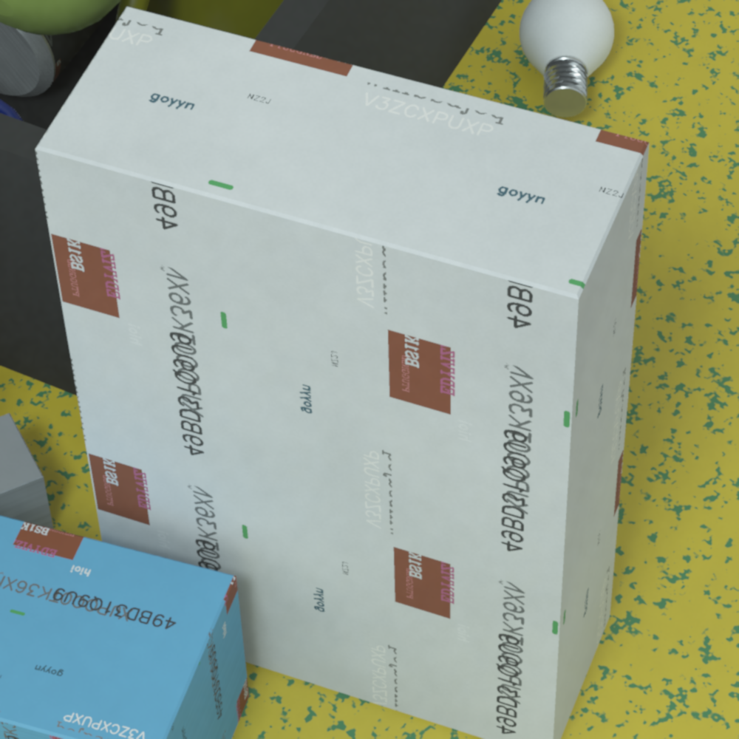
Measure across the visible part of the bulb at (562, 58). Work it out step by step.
Physical size: about 3.0 cm
Endpoints: (528, 58), (605, 58)
Apparent size = 605 - 528 = 77 px
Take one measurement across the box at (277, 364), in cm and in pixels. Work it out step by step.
Physical size: about 17.5 cm
Endpoints: (63, 309), (622, 454)
Apparent size = sqrt((622 - 63)^2 + (454 - 309)^2) = 577 px
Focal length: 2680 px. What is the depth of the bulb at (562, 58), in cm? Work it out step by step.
Distance from the camera = focal length * physical size / apparent size = 2680 * 3.0 / 77 = 104.4 cm
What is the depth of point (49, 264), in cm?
90.0
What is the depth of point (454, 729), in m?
0.86
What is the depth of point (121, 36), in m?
0.74
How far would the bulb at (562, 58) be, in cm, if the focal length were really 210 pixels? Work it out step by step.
Distance from the camera = focal length * physical size / apparent size = 210 * 3.0 / 77 = 8.2 cm
